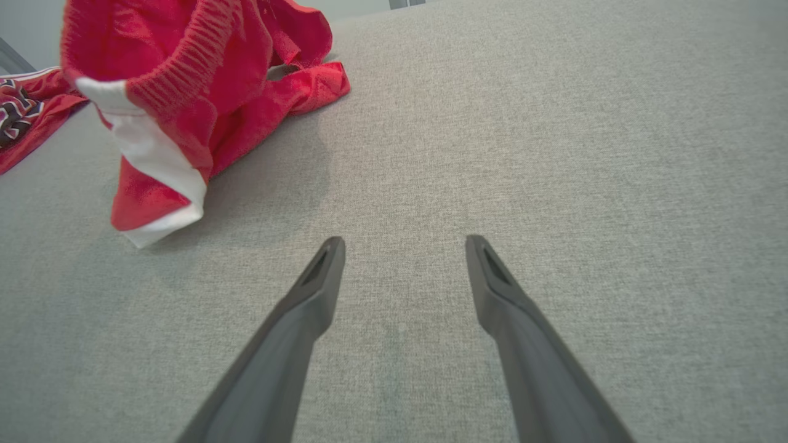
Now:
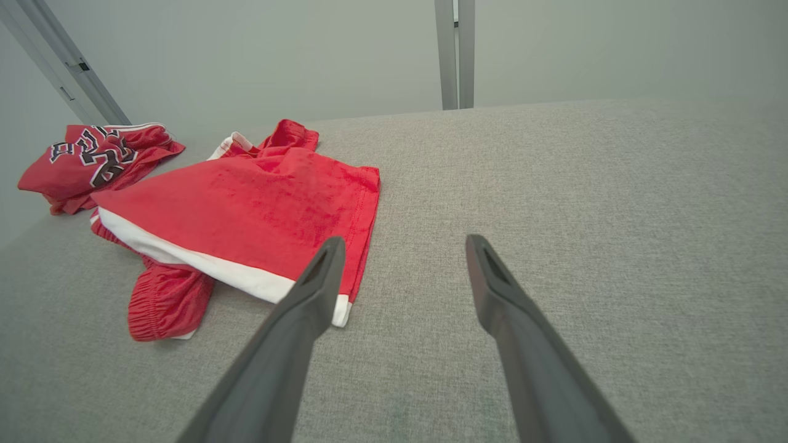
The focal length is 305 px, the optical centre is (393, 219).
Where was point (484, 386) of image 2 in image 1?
[418, 281]
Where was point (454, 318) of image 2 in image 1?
[387, 219]
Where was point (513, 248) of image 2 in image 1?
[450, 141]
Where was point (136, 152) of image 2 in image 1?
[42, 103]
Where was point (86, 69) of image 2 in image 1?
out of view
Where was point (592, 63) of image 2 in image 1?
out of view
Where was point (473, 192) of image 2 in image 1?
[410, 88]
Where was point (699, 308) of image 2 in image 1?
[644, 176]
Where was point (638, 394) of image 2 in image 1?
[576, 268]
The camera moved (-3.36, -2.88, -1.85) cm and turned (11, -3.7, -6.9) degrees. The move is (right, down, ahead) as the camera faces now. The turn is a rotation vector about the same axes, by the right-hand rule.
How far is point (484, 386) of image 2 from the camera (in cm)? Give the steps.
Same point in image 1: (418, 281)
Lens distortion: small
With the camera's turn undone = (418, 281) rotated by (-11, 3.7, 6.9) degrees = (428, 350)
Shift in x = 428 - 484 = -56 px
Pixels from centre = 428 - 393 = 35 px
Depth = (focal length * move right - pixels from centre * move ahead) / shift = (305 * (-3.36) - 35 * (-1.85)) / (-56) = (-1024.8 - (-64.75)) / (-56) = -960.05 / (-56) = 17.1 cm
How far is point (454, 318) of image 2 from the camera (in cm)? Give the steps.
Same point in image 1: (387, 219)
Lens distortion: small
With the camera's turn undone = (387, 219) rotated by (-11, 3.7, 6.9) degrees = (403, 279)
Shift in x = 403 - 454 = -51 px
Pixels from centre = 403 - 393 = 10 px
Depth = (focal length * move right - pixels from centre * move ahead) / shift = (305 * (-3.36) - 10 * (-1.85)) / (-51) = (-1024.8 - (-18.5)) / (-51) = -1006.3 / (-51) = 19.7 cm
